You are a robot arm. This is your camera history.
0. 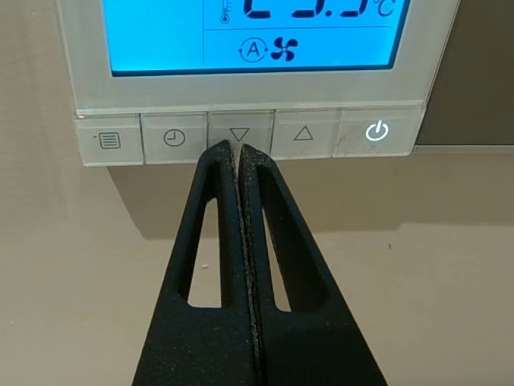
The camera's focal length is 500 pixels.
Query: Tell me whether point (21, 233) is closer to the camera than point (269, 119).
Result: No.
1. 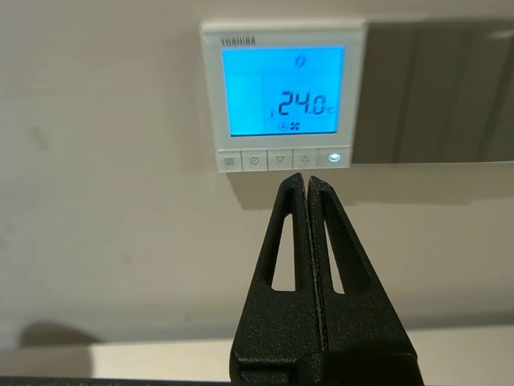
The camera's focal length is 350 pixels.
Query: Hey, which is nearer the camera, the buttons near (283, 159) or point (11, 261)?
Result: The buttons near (283, 159).
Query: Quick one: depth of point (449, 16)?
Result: About 0.183 metres.
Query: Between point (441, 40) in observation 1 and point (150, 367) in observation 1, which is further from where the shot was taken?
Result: Point (150, 367) in observation 1.
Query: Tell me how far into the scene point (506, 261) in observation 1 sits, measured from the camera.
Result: About 0.296 metres.
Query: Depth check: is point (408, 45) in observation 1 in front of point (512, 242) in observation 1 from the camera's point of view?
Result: Yes.
